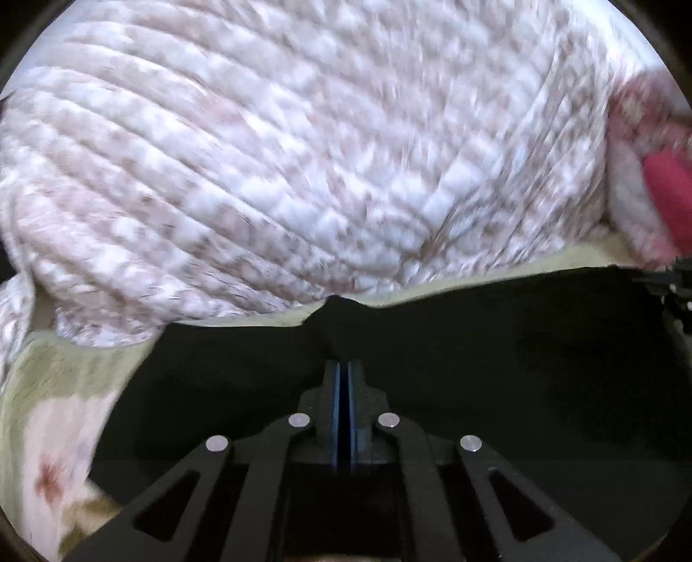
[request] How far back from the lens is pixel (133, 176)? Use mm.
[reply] It's roughly 170 mm from the lens.
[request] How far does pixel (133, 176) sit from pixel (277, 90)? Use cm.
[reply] Around 15.3 cm.
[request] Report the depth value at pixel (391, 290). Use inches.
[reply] 10.0 in from the camera.
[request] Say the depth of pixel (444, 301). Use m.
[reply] 0.193 m.
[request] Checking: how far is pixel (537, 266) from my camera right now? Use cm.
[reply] Looks like 24.5 cm.
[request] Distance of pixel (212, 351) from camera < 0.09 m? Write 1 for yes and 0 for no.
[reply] 0
